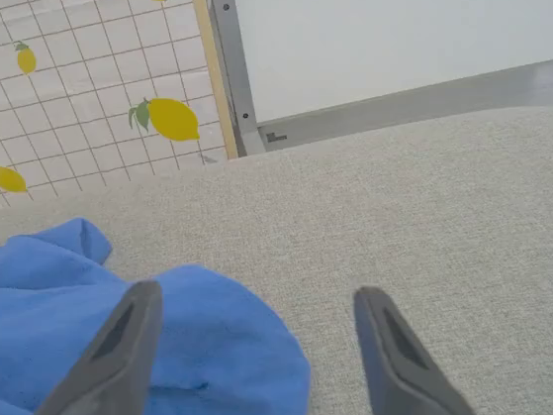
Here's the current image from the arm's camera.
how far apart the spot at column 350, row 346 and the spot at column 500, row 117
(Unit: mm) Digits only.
276

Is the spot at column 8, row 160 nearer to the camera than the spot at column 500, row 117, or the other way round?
spot at column 500, row 117

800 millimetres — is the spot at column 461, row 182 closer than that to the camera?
Yes

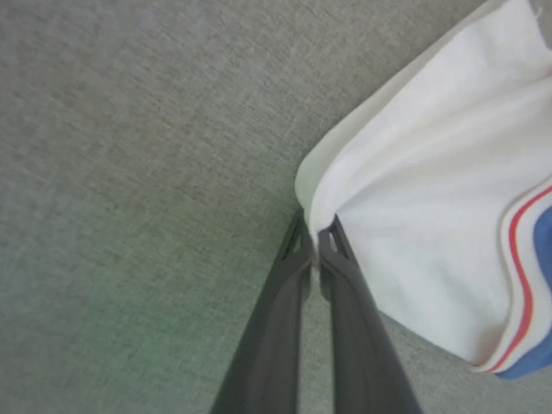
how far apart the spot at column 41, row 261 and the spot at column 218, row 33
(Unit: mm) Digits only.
87

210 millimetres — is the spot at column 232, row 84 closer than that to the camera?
Yes

